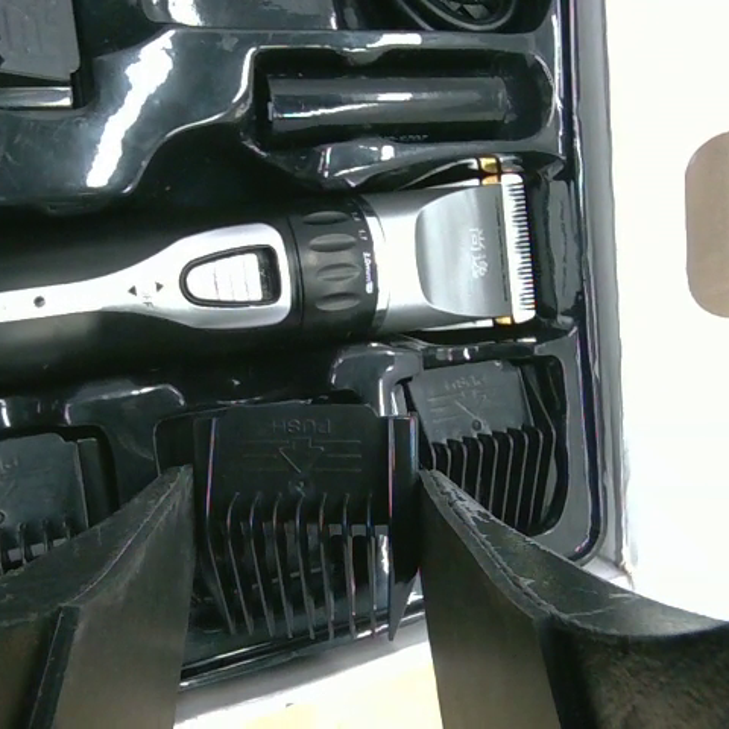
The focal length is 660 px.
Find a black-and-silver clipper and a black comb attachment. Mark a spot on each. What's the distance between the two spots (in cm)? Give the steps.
Black-and-silver clipper: pixel (111, 295), depth ≈ 14.5 cm
Black comb attachment: pixel (304, 467), depth ≈ 13.3 cm
Difference across the image ≈ 5.6 cm
Depth difference = 14.5 − 13.3 = 1.2 cm
Distance = √(difference across the image² + depth difference²) = √(5.6² + 1.2²) = 5.7 cm
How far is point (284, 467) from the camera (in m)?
0.133
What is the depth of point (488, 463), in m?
0.179
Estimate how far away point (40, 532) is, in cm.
14.6
